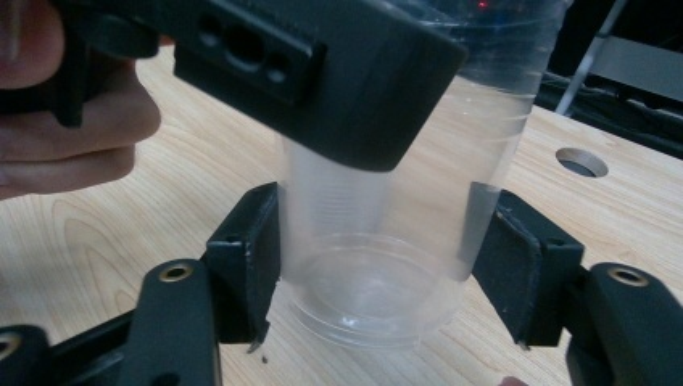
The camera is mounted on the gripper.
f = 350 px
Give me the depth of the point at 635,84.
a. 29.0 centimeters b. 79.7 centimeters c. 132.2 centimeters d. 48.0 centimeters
c
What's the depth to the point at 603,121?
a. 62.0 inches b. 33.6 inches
a
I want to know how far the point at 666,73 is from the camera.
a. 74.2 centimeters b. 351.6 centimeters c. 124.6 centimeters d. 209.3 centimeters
c
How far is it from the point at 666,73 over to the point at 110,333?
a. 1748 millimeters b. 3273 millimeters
a
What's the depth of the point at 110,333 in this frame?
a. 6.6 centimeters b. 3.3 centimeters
a
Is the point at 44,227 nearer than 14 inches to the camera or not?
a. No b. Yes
b
